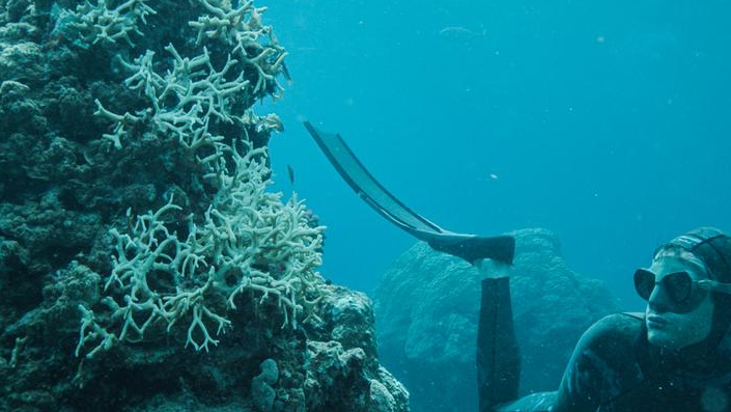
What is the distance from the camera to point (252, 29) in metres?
3.98

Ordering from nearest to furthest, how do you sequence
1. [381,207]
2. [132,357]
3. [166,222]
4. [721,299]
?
[132,357] → [166,222] → [721,299] → [381,207]

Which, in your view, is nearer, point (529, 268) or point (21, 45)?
point (21, 45)

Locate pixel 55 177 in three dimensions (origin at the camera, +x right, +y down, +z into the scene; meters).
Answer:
(-1.82, -0.16, 3.03)

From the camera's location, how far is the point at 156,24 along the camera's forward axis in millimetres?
3741

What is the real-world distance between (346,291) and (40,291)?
2573 mm

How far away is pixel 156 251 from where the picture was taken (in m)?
2.65

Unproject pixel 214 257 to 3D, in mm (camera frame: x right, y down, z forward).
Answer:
(-849, 297, 2869)

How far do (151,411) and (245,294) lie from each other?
28.4 inches

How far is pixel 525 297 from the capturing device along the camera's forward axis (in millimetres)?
13535

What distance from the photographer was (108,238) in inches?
112

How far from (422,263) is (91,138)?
1417 cm

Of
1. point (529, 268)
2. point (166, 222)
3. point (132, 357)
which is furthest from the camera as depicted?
point (529, 268)

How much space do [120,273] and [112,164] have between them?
0.76 meters

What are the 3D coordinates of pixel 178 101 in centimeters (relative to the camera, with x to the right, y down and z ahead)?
(-122, -68, 338)

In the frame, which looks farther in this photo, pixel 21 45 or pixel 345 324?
pixel 345 324

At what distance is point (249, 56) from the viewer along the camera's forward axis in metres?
3.96

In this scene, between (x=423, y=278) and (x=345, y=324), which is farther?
(x=423, y=278)

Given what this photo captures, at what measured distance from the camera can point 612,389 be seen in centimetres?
417

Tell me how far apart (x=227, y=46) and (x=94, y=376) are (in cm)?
248

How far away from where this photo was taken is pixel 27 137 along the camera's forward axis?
3.07 meters

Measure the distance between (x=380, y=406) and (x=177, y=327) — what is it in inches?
69.6

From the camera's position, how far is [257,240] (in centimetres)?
300
